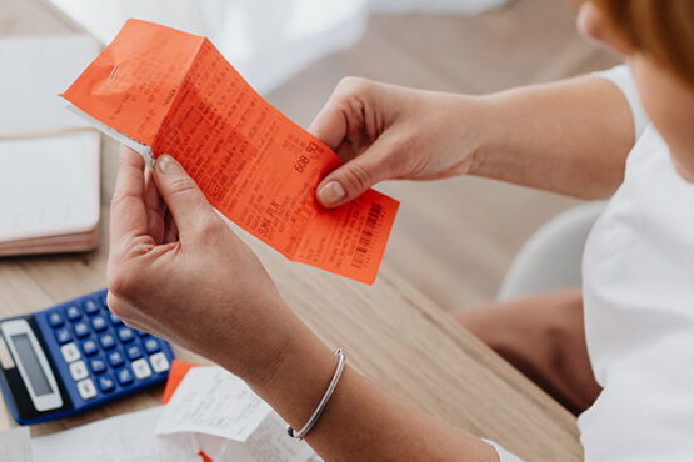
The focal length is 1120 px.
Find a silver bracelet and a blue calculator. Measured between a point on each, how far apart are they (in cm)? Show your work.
Silver bracelet: pixel (323, 400), depth ≈ 66.9 cm
Blue calculator: pixel (70, 358), depth ≈ 74.4 cm
Offset across the image ≈ 16.7 cm
Depth offset = 74.4 - 66.9 = 7.5 cm
Distance = √(offset across the image² + depth offset²) = √(16.7² + 7.5²) = 18.3 cm
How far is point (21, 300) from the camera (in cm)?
77.5
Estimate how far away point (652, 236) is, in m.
0.750
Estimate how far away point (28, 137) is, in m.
0.836
